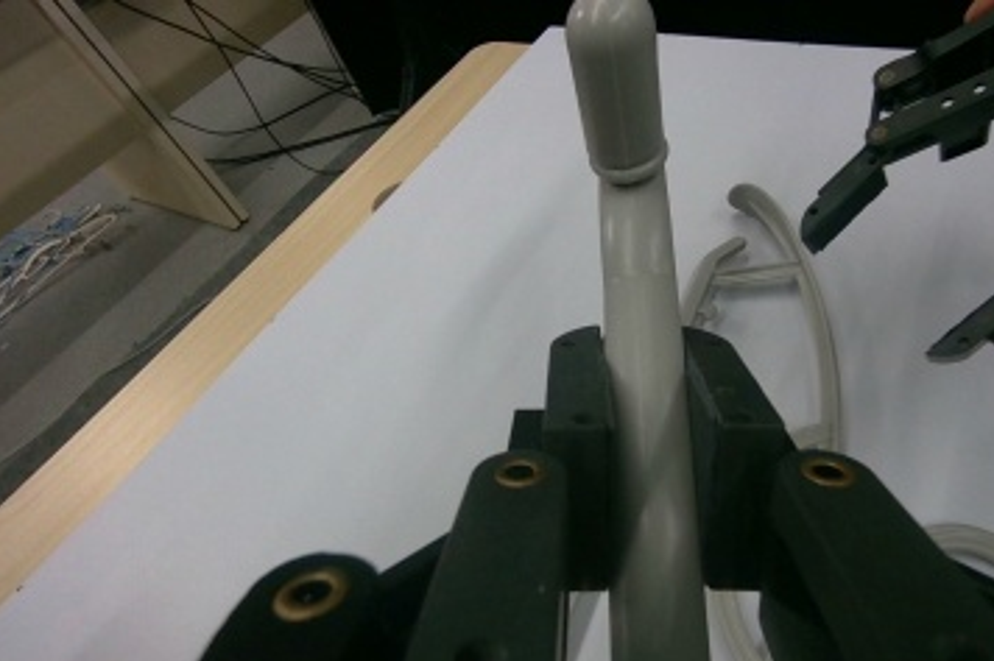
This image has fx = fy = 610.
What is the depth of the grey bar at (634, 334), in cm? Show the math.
Physical span ≈ 1.3 cm
Endpoints: (605, 337), (680, 331)
Apparent span = √((680 - 605)² + (337 - 331)²) = 75 px
Distance from the camera = focal length · physical span / apparent span = 610 · 1.3 / 75 = 10.6 cm
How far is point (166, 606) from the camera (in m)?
0.31
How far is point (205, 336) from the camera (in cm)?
45.7
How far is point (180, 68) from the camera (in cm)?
138.5
